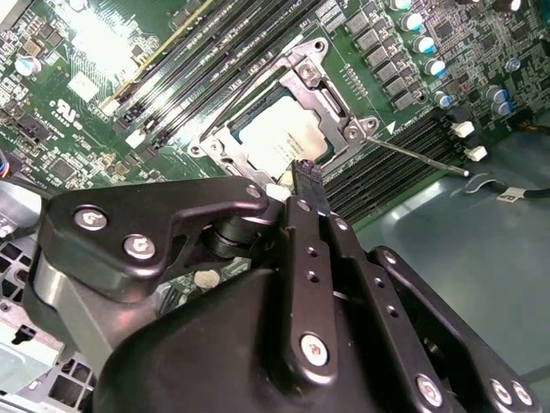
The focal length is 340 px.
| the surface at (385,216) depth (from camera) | 9.5 inches |
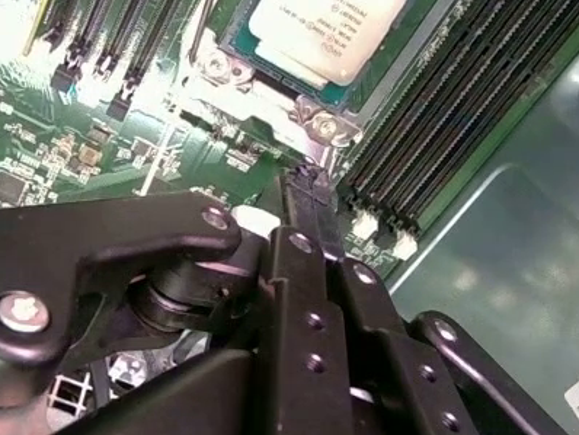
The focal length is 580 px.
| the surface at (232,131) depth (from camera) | 8.8 inches |
